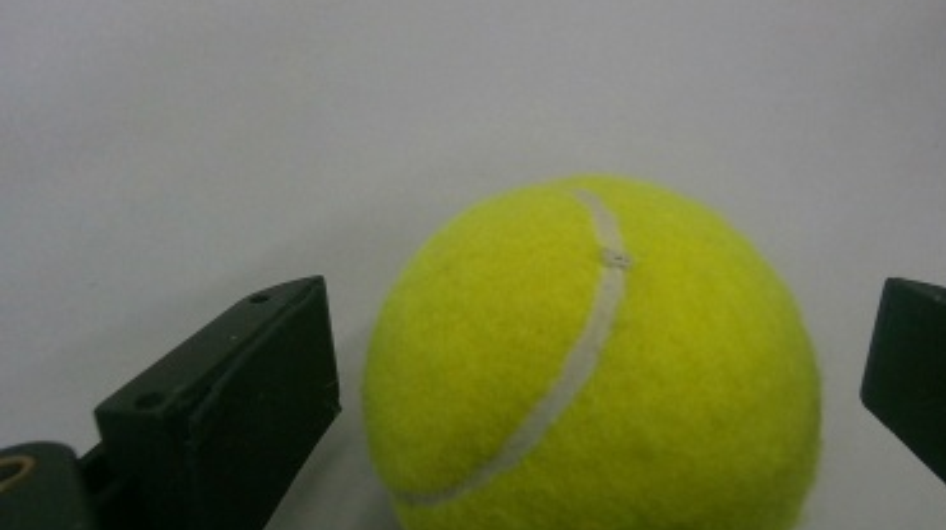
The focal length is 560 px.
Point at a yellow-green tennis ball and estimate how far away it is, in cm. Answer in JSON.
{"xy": [592, 393], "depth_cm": 5.6}
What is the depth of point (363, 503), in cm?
10.6
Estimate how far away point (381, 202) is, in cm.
12.6
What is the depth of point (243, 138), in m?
0.122
